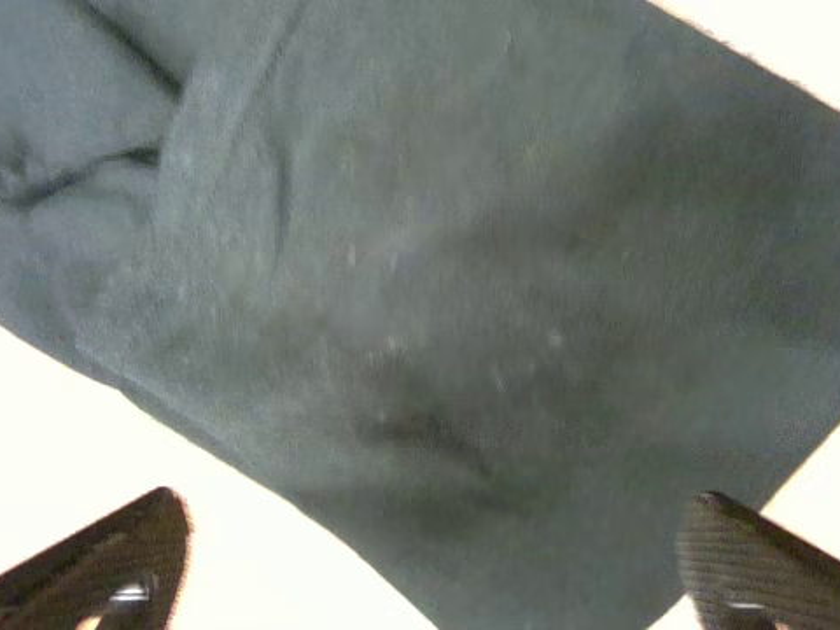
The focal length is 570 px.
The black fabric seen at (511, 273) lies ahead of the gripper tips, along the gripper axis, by 4 in.
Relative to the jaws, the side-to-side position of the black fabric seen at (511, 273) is 1 in to the right.
